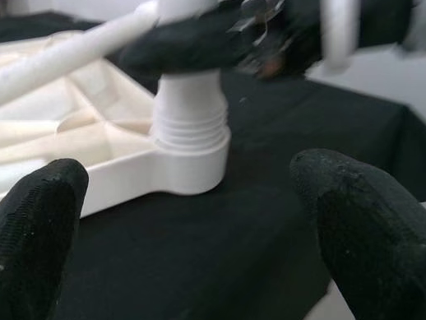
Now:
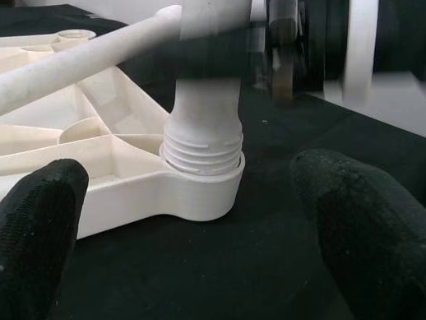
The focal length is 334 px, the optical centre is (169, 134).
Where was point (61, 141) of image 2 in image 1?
[58, 131]
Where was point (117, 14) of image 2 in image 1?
[99, 14]
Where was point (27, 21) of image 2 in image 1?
[14, 30]
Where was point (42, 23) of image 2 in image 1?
[28, 30]
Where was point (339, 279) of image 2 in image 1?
on the gripper
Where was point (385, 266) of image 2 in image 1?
on the gripper
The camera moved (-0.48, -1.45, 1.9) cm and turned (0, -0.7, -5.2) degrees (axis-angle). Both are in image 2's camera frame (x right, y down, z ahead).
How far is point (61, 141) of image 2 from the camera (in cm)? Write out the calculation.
Same point in image 1: (58, 131)
Lens distortion: small
With the camera's turn undone = (58, 131) rotated by (0, 0.7, 5.2) degrees = (63, 121)
Shift in y = 121 - 141 = -20 px
Pixels from centre = 121 - 134 = -13 px
Depth = (focal length * move down - pixels from centre * move ahead) / shift = (334 * (-1.45) - (-13) * 1.9) / (-20) = (-484.3 - (-24.7)) / (-20) = -459.6 / (-20) = 23.0 cm
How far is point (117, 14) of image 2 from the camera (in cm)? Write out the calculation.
Same point in image 1: (99, 14)
Lens distortion: small
With the camera's turn undone = (99, 14) rotated by (0, 0.7, 5.2) degrees = (114, 9)
Shift in y = 9 - 14 = -5 px, too small to triangulate
Depth: about 81.5 cm
